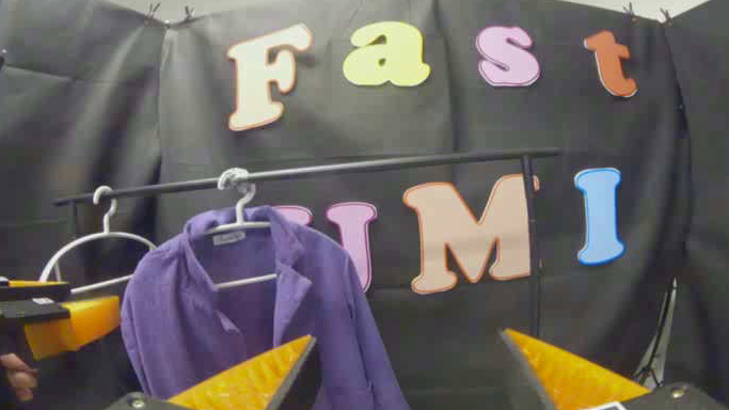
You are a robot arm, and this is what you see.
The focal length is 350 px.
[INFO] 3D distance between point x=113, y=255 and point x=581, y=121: 1.31 metres.
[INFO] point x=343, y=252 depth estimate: 0.60 metres.
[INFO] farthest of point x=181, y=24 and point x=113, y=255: Point x=181, y=24.
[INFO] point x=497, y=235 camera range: 0.79 metres.
